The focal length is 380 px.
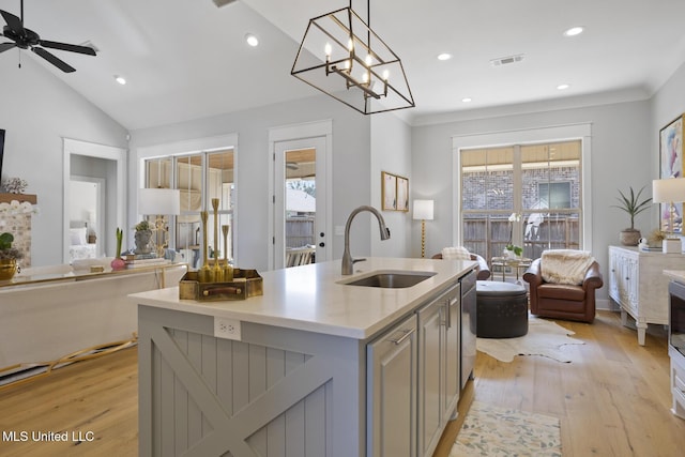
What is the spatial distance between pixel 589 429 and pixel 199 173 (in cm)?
586

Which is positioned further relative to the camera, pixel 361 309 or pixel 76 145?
pixel 76 145

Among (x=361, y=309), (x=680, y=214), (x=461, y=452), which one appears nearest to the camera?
(x=361, y=309)

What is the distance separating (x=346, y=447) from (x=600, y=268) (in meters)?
5.22

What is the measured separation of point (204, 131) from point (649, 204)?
6.25m

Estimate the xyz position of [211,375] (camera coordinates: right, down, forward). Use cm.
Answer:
(-48, 54, 142)

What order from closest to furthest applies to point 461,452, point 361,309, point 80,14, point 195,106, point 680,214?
point 361,309
point 461,452
point 680,214
point 80,14
point 195,106

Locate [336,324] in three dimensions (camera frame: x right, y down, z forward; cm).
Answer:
(-2, 29, 115)

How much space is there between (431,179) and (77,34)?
522cm

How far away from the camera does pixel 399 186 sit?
5.57m

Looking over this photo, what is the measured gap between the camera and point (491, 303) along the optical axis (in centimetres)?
381

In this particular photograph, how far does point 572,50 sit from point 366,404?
421cm

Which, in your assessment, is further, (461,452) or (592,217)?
(592,217)

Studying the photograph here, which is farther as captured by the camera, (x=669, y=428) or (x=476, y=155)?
(x=476, y=155)

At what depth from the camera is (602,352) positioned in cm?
350

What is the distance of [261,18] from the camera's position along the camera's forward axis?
13.3 feet

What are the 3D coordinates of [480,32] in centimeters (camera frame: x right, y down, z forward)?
(128, -182, 357)

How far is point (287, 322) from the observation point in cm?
123

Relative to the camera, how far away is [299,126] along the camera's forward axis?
514 cm

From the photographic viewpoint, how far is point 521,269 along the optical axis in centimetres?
563

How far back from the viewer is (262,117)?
546 centimetres

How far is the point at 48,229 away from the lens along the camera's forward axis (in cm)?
570

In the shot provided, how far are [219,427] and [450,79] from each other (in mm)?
4469
